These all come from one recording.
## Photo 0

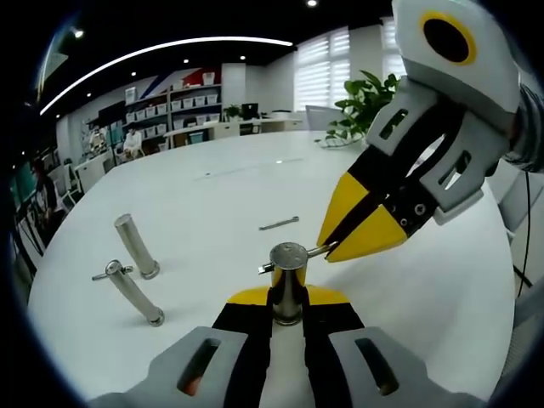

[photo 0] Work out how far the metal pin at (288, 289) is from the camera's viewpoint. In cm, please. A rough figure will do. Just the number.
9
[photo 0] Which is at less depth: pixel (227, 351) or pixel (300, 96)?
pixel (227, 351)
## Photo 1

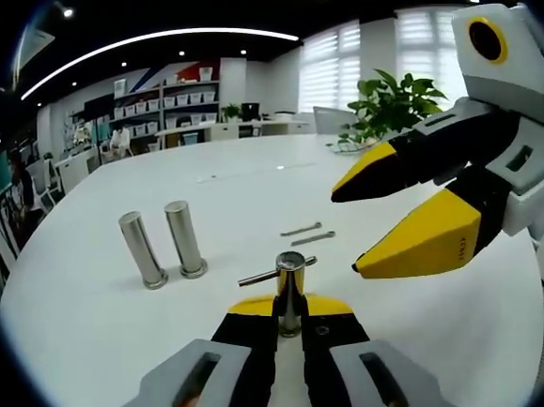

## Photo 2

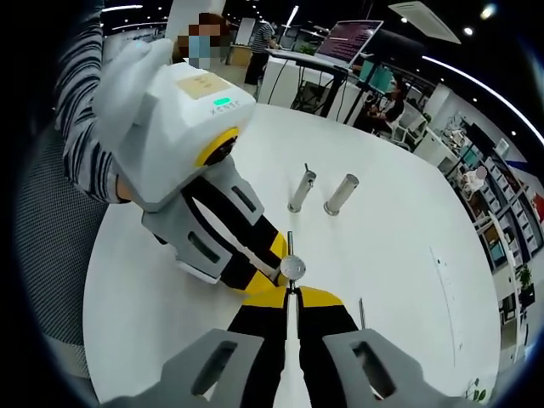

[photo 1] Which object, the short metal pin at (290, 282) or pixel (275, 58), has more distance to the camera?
pixel (275, 58)
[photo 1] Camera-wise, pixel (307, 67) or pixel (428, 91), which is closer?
pixel (428, 91)
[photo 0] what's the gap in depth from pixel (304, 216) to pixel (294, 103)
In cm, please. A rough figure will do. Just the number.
351
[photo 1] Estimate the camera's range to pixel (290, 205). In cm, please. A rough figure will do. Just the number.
28
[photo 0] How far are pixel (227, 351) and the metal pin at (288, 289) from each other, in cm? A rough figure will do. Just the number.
5
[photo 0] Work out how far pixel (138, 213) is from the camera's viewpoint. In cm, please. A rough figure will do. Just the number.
23
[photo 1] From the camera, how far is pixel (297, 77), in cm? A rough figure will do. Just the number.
374
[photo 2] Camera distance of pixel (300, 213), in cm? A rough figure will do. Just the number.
24
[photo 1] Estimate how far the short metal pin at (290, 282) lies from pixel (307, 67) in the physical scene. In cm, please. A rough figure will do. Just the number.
445
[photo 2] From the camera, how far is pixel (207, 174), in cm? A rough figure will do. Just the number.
12
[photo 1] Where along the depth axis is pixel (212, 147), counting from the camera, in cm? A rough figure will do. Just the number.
76
